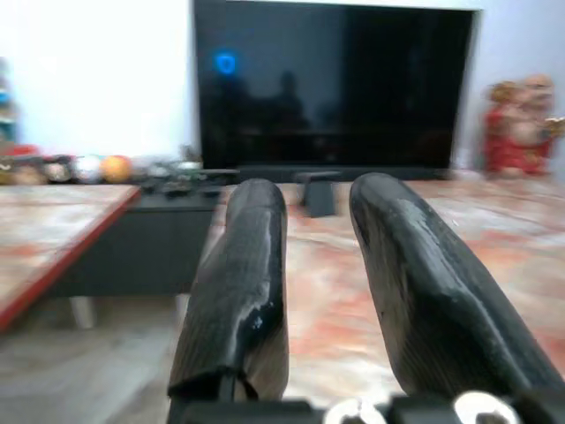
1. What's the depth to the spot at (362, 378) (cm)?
Somewhere near 29.3 cm.
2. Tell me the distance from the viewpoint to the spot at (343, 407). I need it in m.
About 0.072 m from the camera.
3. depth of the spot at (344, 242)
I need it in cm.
Close to 55.4 cm.
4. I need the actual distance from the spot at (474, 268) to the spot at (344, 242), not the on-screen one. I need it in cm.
The distance is about 48.4 cm.
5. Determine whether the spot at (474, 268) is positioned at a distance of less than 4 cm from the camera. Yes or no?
no
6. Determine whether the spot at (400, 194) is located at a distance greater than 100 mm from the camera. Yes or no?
no
